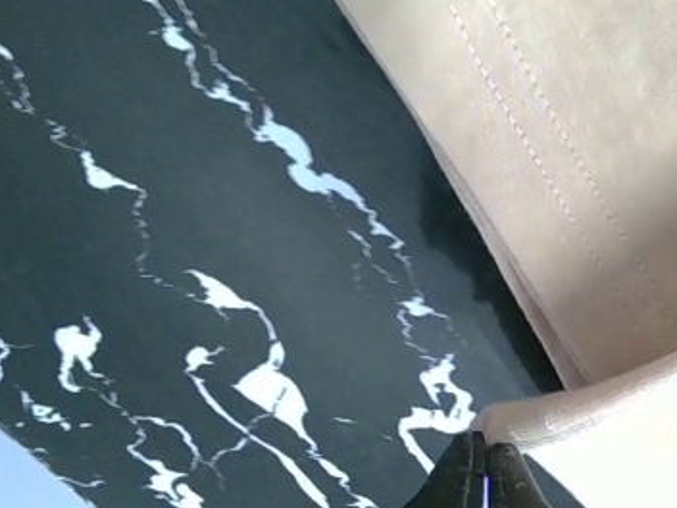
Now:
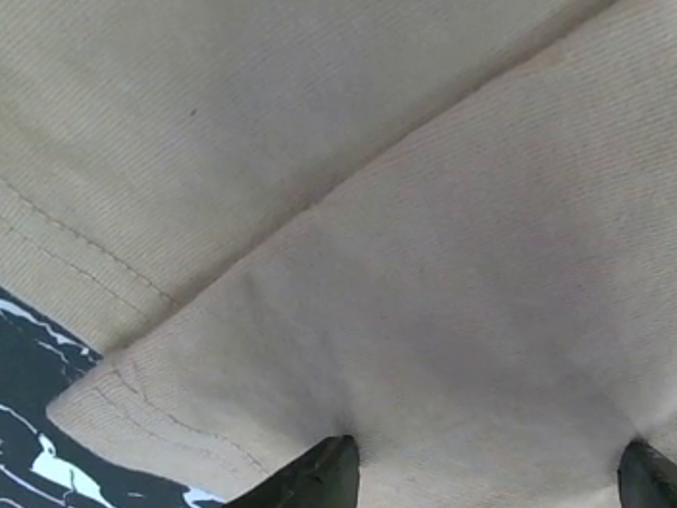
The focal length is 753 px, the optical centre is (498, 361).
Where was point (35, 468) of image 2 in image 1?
[240, 384]
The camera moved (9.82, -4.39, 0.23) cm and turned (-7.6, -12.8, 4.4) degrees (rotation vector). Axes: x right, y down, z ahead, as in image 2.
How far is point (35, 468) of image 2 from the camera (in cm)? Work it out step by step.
In image 1: (240, 384)
Lens distortion: small
Without the rotation = (240, 384) rotated by (7.6, 12.8, -4.4) degrees = (416, 297)
Disparity in x = 416 − 35 = 381 px
Pixels from centre = 416 − 498 = -82 px
Depth = (focal length × move right − pixels from centre × move ahead) ÷ disparity = (753 × 9.82 − (-82) × 0.23) ÷ 381 = (7394.46 − (-18.86)) ÷ 381 = 7413.32 ÷ 381 = 19.5 cm
